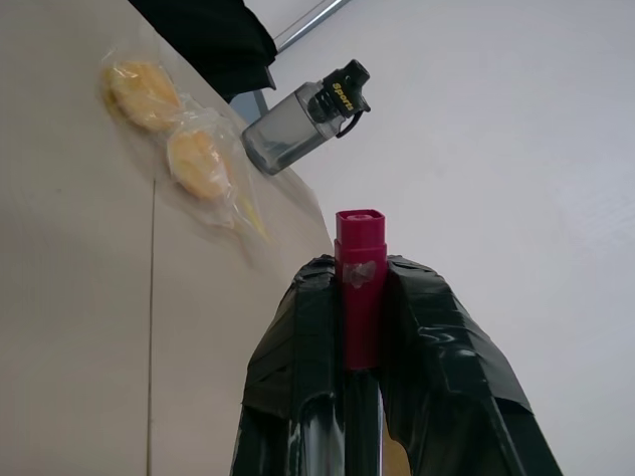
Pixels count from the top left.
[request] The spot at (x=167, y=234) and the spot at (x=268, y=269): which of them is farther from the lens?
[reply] The spot at (x=268, y=269).
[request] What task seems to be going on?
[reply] Picking up or moving a marker
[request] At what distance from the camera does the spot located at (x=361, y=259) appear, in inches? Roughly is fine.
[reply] Its depth is about 3in.
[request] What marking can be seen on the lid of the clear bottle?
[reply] The dark lid has yellow lettering that looks like "Sports".
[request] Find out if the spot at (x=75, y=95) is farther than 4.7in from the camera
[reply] yes
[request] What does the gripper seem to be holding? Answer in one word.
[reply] Marker
